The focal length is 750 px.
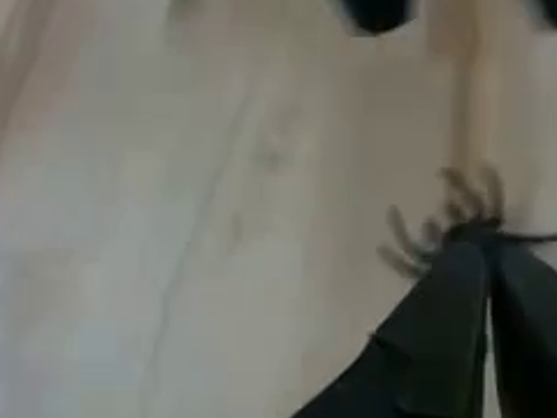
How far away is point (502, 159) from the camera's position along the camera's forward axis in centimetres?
14.4

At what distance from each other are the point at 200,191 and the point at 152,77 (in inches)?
1.31

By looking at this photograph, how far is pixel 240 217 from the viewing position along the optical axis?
0.159m

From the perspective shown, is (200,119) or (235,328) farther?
(200,119)

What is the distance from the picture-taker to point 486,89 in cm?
15.1

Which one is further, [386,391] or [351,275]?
[351,275]

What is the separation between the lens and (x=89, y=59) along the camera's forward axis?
0.614ft

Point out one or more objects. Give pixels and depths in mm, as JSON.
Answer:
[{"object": "spindly black spider", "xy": [456, 214], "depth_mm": 143}]

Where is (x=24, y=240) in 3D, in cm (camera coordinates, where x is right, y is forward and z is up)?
(-5.3, 17.3, -0.6)

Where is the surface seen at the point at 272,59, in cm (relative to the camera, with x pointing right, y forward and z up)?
(-0.1, 17.1, 3.4)

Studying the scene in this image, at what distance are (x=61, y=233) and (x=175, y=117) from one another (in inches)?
1.34

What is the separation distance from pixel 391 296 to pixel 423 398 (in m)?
0.079

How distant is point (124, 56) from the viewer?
0.605 ft

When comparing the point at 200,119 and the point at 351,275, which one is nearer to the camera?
the point at 351,275

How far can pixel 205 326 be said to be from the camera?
0.153 metres

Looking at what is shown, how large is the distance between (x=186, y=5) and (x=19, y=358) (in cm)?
8.6

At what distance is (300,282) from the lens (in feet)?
0.489

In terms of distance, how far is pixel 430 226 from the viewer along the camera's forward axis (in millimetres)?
144
